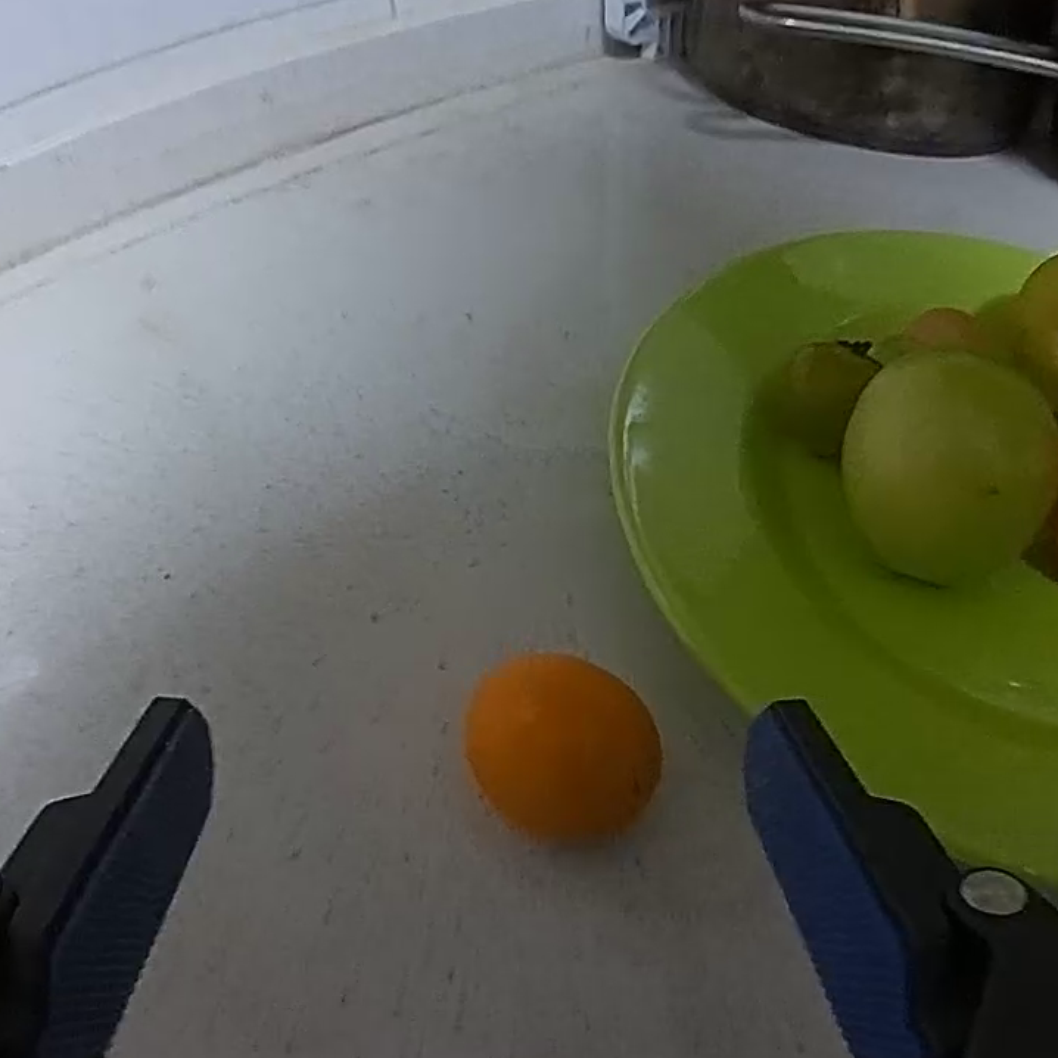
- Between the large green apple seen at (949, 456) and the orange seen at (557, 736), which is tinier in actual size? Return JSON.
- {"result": "orange"}
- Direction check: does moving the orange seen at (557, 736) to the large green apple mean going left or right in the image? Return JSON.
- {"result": "right"}
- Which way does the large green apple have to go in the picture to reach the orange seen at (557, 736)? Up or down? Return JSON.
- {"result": "down"}
